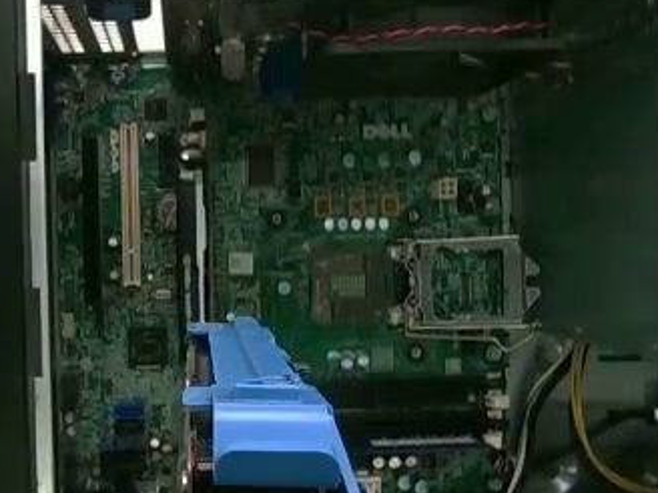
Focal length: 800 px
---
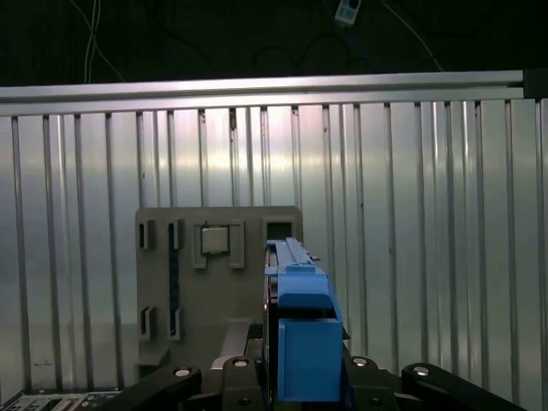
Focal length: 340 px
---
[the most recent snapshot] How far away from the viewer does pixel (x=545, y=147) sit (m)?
As far as I can tell, pixel (x=545, y=147) is 0.440 metres from the camera.
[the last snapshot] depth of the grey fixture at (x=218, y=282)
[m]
From where the picture was taken, the grey fixture at (x=218, y=282) is about 0.429 metres away.
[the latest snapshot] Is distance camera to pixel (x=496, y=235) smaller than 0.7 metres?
yes
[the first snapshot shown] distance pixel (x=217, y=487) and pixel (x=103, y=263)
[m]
The distance of pixel (x=217, y=487) from pixel (x=103, y=263) is about 0.319 metres.
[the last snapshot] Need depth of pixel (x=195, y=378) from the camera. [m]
The scene depth at pixel (x=195, y=378) is 0.106 metres.
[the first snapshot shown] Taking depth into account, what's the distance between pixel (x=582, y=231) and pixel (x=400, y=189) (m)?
Pixel (x=582, y=231) and pixel (x=400, y=189) are 0.100 metres apart.
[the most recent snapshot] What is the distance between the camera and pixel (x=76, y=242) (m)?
The scene depth at pixel (x=76, y=242) is 0.434 metres.
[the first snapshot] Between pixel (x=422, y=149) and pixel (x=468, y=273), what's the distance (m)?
Measured in 3D, the distance from pixel (x=422, y=149) to pixel (x=468, y=273) is 0.072 metres.
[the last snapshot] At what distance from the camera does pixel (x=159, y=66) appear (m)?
The picture puts pixel (x=159, y=66) at a depth of 1.252 metres.
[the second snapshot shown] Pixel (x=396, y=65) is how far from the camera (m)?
The camera is separated from pixel (x=396, y=65) by 1.269 metres.
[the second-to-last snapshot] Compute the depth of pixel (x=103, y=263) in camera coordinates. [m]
The distance from the camera to pixel (x=103, y=263) comes out to 0.414 metres.
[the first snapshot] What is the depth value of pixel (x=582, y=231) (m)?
The z-distance from the camera to pixel (x=582, y=231) is 0.388 metres.
